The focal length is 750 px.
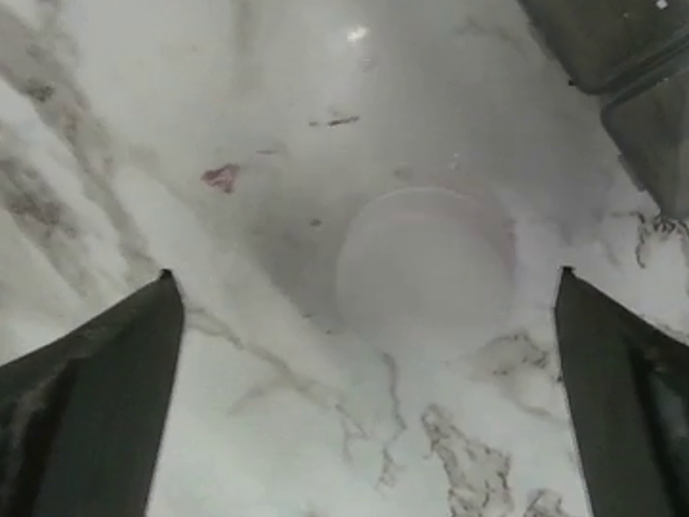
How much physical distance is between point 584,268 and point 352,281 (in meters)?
0.053

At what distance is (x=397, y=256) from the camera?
0.558ft

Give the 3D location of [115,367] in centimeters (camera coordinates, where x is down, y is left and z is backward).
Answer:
(1.6, 3.4, -11.7)

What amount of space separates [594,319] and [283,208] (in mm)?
76

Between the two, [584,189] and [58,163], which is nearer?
[584,189]

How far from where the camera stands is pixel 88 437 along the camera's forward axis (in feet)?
0.354

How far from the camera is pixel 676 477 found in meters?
0.087

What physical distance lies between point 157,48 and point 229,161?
28mm

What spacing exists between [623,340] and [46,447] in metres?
0.077

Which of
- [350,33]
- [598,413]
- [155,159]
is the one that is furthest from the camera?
[155,159]

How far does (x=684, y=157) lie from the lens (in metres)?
0.121

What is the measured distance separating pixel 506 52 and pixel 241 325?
0.095 meters

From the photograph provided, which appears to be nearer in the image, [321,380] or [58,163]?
[58,163]

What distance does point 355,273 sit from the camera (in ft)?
0.576

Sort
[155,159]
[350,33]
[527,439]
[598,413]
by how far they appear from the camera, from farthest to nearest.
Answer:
[527,439] > [155,159] > [350,33] > [598,413]

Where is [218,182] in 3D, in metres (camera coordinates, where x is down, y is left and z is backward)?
(-0.017, 0.028, -0.168)

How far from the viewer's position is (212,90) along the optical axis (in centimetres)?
15.6

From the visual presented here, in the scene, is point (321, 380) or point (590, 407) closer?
point (590, 407)

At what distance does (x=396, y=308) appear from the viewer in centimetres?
17.9

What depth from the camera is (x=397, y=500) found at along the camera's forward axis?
21.9 cm

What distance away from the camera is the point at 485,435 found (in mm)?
198

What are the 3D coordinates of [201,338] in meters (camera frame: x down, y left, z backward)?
(0.020, 0.036, -0.196)

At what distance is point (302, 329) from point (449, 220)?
5.0 centimetres
